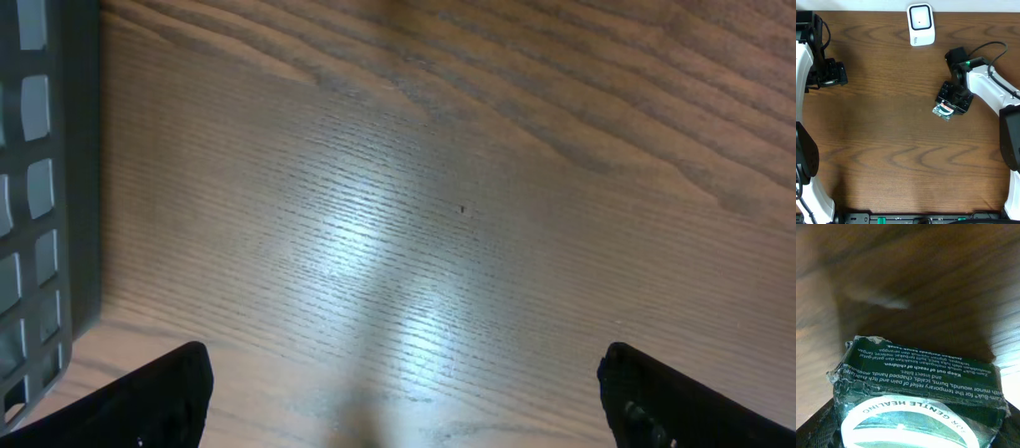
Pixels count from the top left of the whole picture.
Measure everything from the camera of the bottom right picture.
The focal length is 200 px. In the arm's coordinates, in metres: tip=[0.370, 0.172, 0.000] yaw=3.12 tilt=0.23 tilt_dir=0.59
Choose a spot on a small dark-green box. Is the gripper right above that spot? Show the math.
Small dark-green box: pixel (920, 373)
Spot straight below the gripper: (910, 390)
Error right in the picture ≈ 0.007 m
Error up in the picture ≈ 0.030 m
Picture right, in the arm's axes = (cos(yaw), sin(yaw)) = (cos(3.12), sin(3.12)) = (-1.000, 0.022)
Picture up, in the arm's axes = (-sin(yaw), cos(yaw)) = (-0.022, -1.000)
Move = error right × picture right + error up × picture up = 0.007 × (-1.000, 0.022) + 0.030 × (-0.022, -1.000) = (-0.008, -0.030) m
New position = tip + move = (0.370, 0.172) + (-0.008, -0.030) = (0.362, 0.142) m
Length of the move = √((-0.008)² + (-0.030)²) = 0.031 m
Lined up (within 0.02 m)? 0.031 ≥ 0.02, so no
